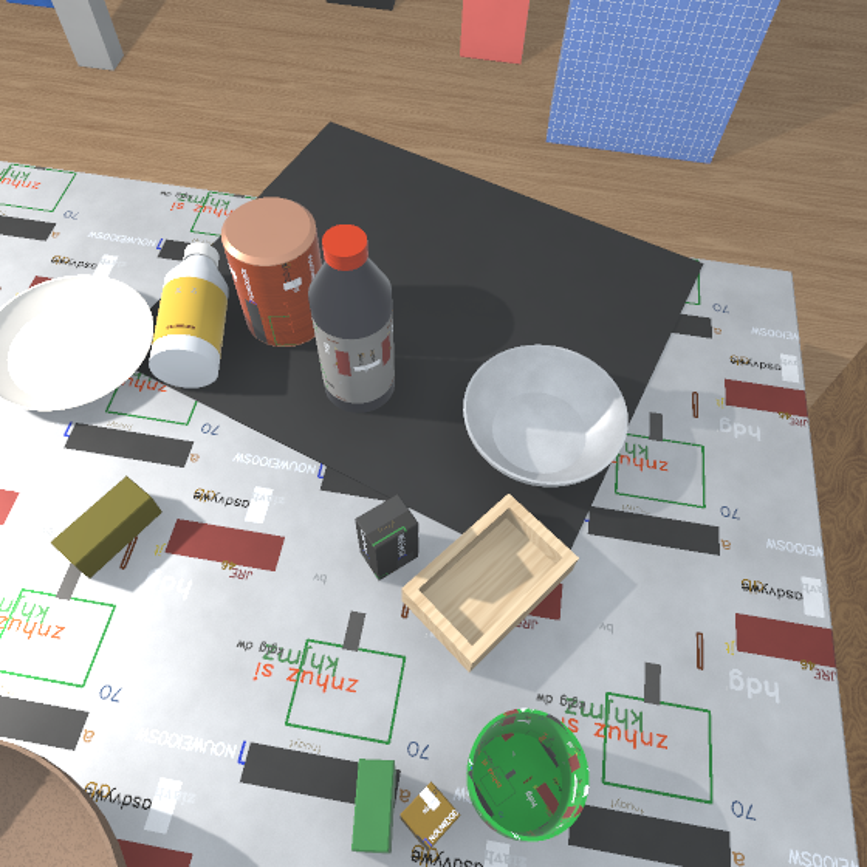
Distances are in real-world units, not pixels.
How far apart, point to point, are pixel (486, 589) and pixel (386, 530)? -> approx. 9 centimeters
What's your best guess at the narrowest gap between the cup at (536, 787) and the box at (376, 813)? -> approx. 4 centimeters
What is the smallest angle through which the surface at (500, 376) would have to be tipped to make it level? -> approx. 51 degrees
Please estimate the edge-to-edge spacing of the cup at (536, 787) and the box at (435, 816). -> approx. 1 centimeter
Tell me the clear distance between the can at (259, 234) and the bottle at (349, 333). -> approx. 3 centimeters
